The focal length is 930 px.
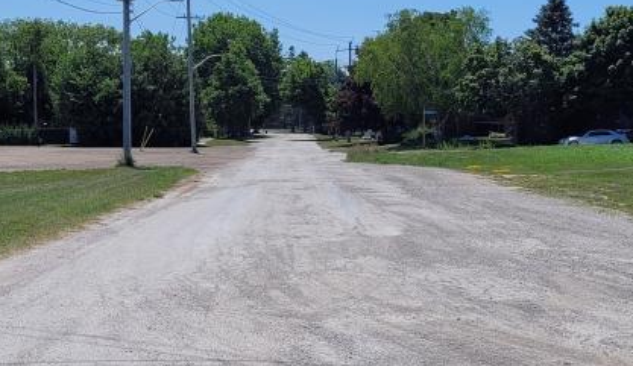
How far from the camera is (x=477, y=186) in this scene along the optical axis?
29232 millimetres

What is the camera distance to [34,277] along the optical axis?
11.1 m

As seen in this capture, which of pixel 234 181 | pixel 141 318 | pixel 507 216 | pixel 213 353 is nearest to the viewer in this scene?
pixel 213 353

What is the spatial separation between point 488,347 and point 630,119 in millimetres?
74804

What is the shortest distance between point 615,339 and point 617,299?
6.10 ft

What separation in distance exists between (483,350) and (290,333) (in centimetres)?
164

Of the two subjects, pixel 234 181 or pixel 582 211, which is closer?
pixel 582 211

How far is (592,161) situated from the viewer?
143 ft

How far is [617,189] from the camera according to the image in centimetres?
2655

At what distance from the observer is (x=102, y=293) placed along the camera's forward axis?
388 inches

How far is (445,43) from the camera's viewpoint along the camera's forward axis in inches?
2906

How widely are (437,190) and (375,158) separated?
2687cm

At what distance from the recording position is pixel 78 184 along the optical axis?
100ft

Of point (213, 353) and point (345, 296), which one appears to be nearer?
point (213, 353)

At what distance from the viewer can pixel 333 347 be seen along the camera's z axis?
7485mm

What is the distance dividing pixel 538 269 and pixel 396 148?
6267 cm

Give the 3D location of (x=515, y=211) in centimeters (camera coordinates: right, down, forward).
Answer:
(417, 61, 1978)

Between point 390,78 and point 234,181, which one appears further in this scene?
point 390,78

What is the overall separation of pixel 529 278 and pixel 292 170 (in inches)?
1168

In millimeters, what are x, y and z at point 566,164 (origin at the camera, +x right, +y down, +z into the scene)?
(11122, -798, 42019)

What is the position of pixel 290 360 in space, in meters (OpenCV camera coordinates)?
(-0.20, 1.34, 6.98)

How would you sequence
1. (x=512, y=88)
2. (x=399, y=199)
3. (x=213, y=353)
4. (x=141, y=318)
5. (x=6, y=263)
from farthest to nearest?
(x=512, y=88), (x=399, y=199), (x=6, y=263), (x=141, y=318), (x=213, y=353)

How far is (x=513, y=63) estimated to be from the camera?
73.0m
